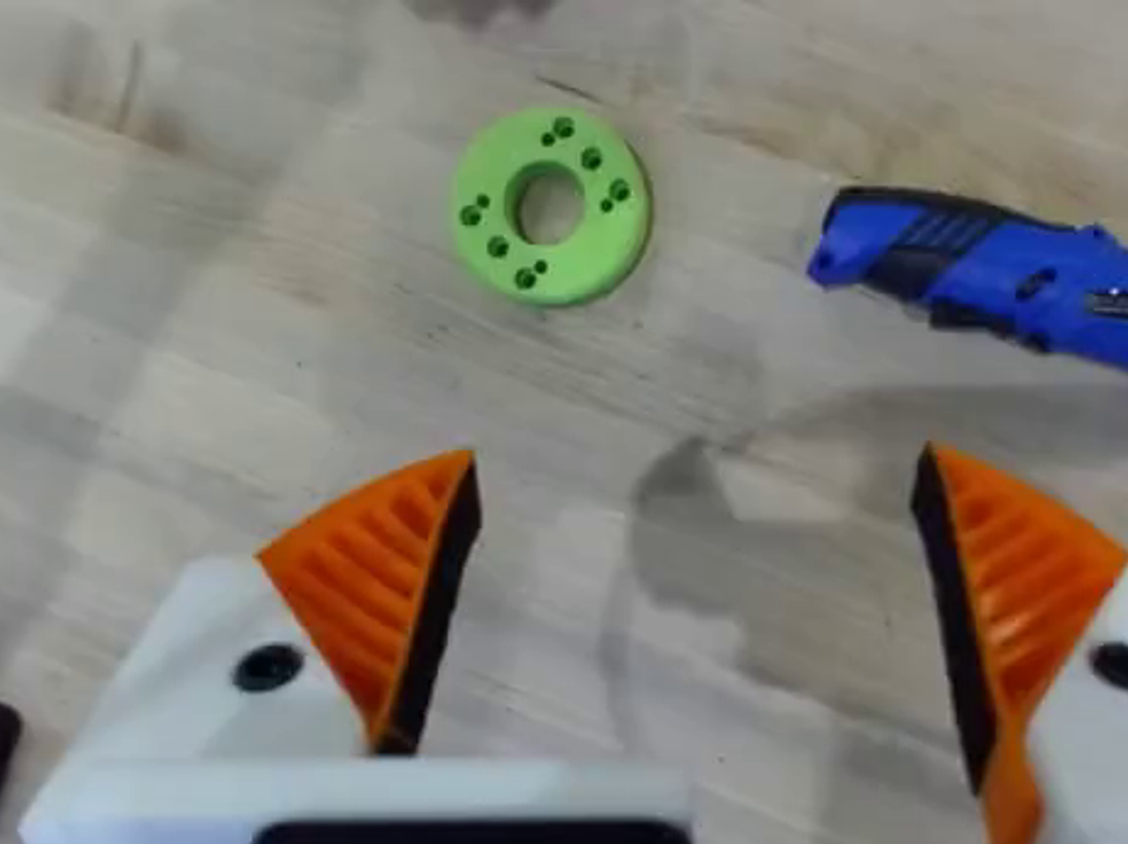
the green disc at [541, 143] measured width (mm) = 90
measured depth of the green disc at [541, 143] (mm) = 400
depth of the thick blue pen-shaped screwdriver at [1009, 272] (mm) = 354
